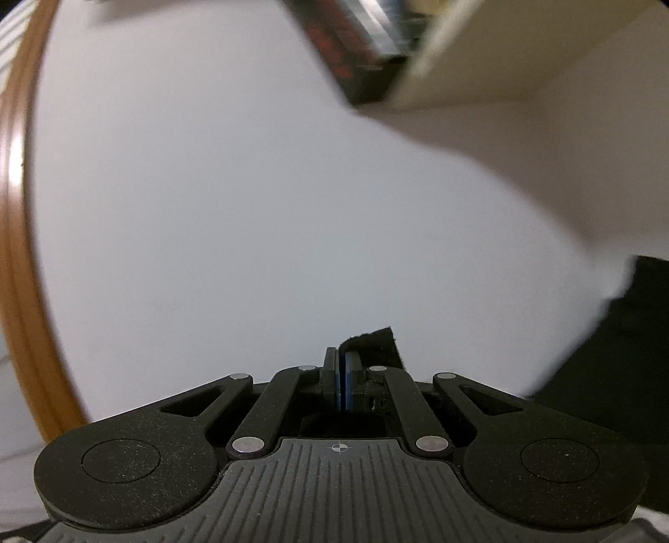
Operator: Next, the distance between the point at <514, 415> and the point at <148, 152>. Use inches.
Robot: 11.3 inches
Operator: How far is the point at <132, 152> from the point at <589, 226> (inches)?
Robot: 20.1 inches
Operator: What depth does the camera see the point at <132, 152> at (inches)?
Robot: 8.0 inches
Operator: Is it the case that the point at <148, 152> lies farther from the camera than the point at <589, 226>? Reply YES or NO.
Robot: NO
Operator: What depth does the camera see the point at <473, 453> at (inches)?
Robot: 2.1 inches
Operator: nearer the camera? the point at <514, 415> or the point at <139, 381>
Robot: The point at <514, 415>
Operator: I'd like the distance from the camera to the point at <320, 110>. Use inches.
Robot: 9.4 inches
